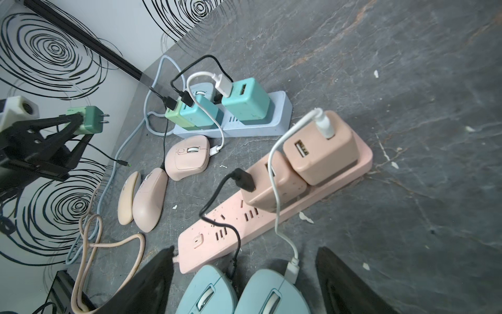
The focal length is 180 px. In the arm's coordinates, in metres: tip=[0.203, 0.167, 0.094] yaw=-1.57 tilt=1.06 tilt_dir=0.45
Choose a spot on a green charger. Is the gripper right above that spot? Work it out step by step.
Green charger: at (91, 119)
Going straight down, the gripper lands at: (307, 252)
Gap right in the image ≈ -0.298 m
Gap up in the image ≈ 0.185 m
Image right, in the arm's axes = (cos(yaw), sin(yaw)) = (cos(-1.57), sin(-1.57)) = (0.001, -1.000)
Image up, in the arm's axes = (-sin(yaw), cos(yaw)) = (1.000, 0.001)
Move = gap right × image right + gap up × image up = -0.298 × (0.001, -1.000) + 0.185 × (1.000, 0.001) = (0.185, 0.298) m
New position = tip + move = (0.203, 0.167) + (0.185, 0.298) = (0.388, 0.465) m
Distance to move = √(0.185² + 0.298²) = 0.351 m
Lined up (within 0.02 m)? 0.351 ≥ 0.02, so no
